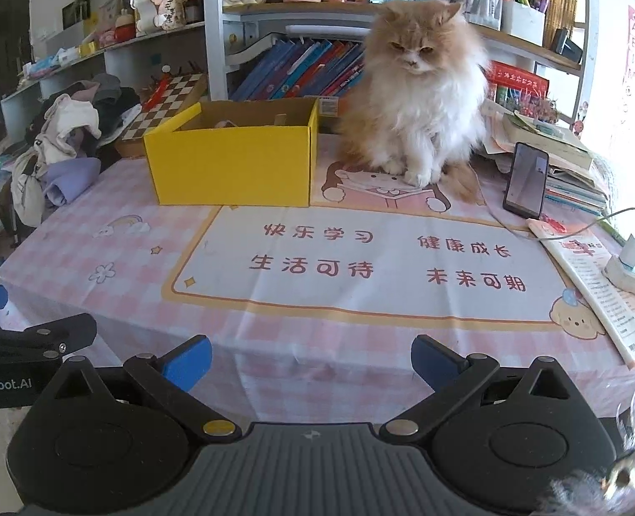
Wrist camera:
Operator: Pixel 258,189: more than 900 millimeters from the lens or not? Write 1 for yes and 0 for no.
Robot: 0
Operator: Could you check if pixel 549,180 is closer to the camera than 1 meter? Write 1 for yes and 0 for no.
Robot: 1
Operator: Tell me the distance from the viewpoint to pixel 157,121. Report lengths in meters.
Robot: Approx. 0.604 meters
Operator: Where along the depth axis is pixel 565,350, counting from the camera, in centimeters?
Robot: Approx. 24.5 centimeters
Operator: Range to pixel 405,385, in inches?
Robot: Approx. 9.8 inches
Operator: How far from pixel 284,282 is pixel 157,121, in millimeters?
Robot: Approx. 559 millimeters
